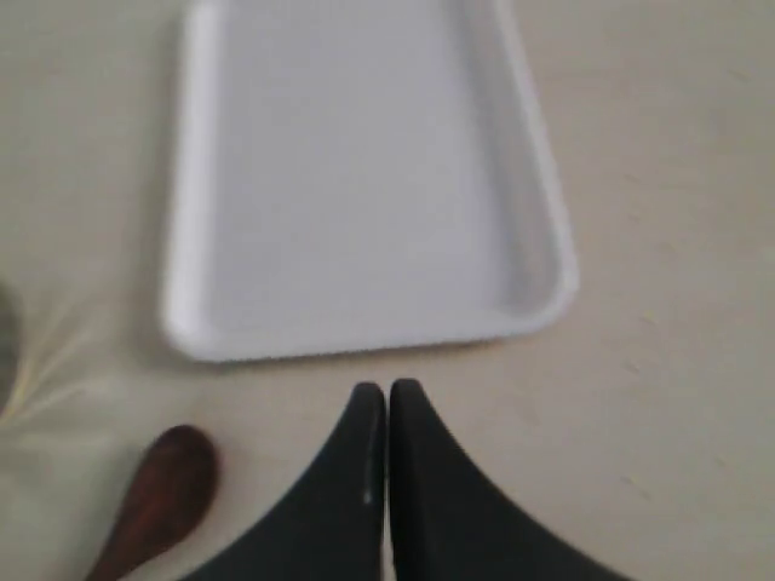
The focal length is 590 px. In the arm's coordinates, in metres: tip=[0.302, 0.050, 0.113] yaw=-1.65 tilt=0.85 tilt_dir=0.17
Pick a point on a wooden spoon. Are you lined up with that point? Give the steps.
Wooden spoon: pixel (171, 495)
Going straight down, the gripper lands at: (467, 493)
Error right in the image ≈ -0.118 m
Error up in the image ≈ 0.000 m
Image right, in the arm's axes = (cos(yaw), sin(yaw)) = (cos(-1.65), sin(-1.65)) = (-0.079, -0.997)
Image up, in the arm's axes = (-sin(yaw), cos(yaw)) = (0.997, -0.079)
Move = error right · image right + error up · image up = -0.118 · (-0.079, -0.997) + 0.000 · (0.997, -0.079) = (0.009, 0.118) m
New position = tip + move = (0.302, 0.050) + (0.009, 0.118) = (0.311, 0.168) m
Distance to move = √(0.009² + 0.118²) = 0.118 m
Lined up (within 0.02 m)? 0.118 ≥ 0.02, so no
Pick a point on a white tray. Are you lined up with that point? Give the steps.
White tray: pixel (367, 200)
Going straight down, the gripper lands at: (467, 493)
Error right in the image ≈ -0.043 m
Error up in the image ≈ 0.140 m
Image right, in the arm's axes = (cos(yaw), sin(yaw)) = (cos(-1.65), sin(-1.65)) = (-0.079, -0.997)
Image up, in the arm's axes = (-sin(yaw), cos(yaw)) = (0.997, -0.079)
Move = error right · image right + error up · image up = -0.043 · (-0.079, -0.997) + 0.140 · (0.997, -0.079) = (0.143, 0.032) m
New position = tip + move = (0.302, 0.050) + (0.143, 0.032) = (0.445, 0.082) m
Distance to move = √(0.143² + 0.032²) = 0.147 m
Lined up (within 0.02 m)? 0.147 ≥ 0.02, so no
